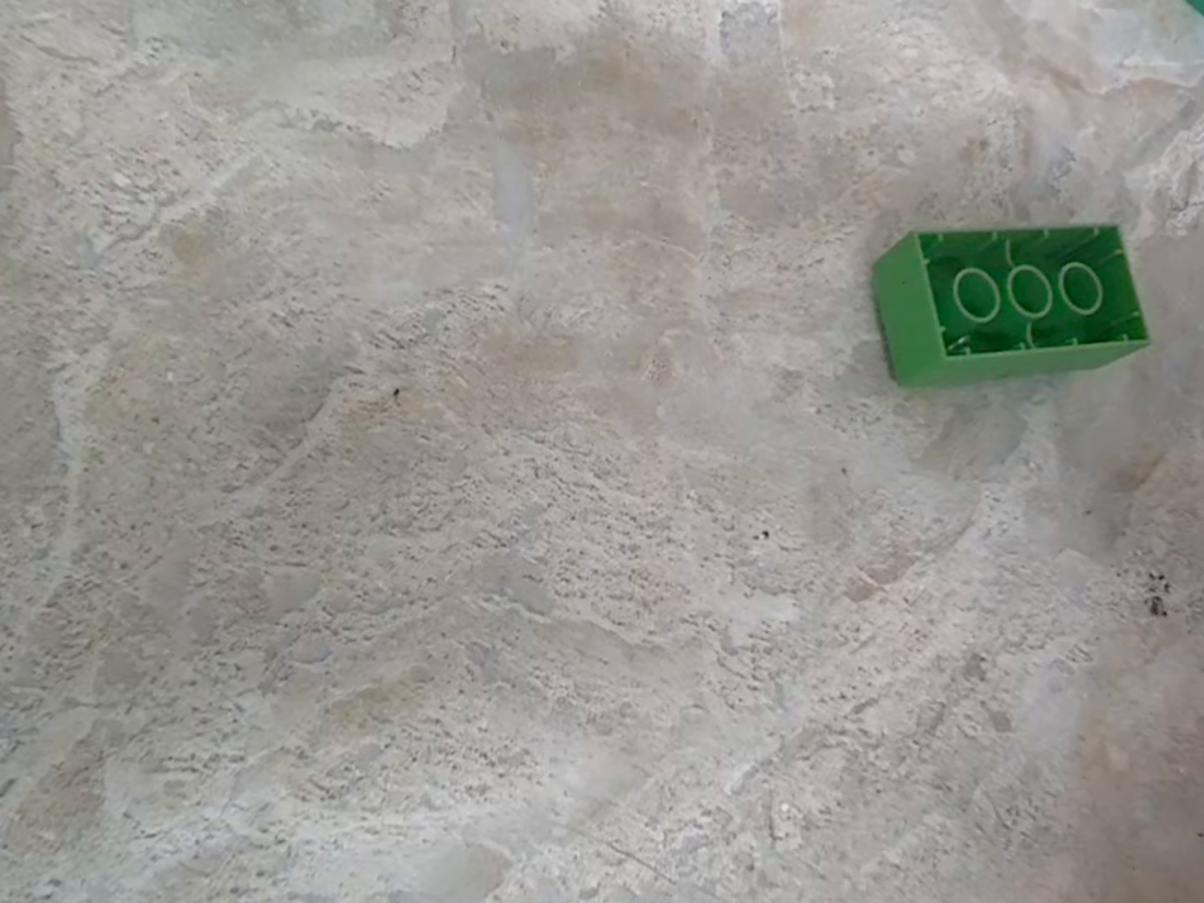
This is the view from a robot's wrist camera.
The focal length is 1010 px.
Is the green brick at (997,302) too wide to go between the gripper's fingers at their full opening of 2.2 cm? (Y/N)

Y

Assuming the camera doesn't move, which way should the green brick at (997,302) be pushed sideways so it sits in the horizontal centre of the image?

Left

